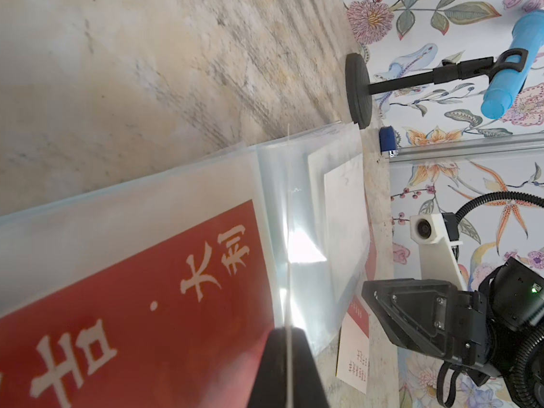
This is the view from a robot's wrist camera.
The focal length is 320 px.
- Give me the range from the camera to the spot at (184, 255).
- 13.0 cm
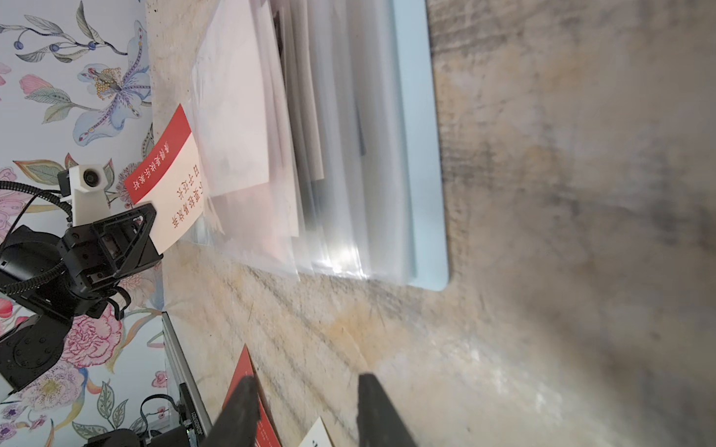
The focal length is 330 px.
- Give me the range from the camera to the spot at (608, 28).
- 8.5 cm
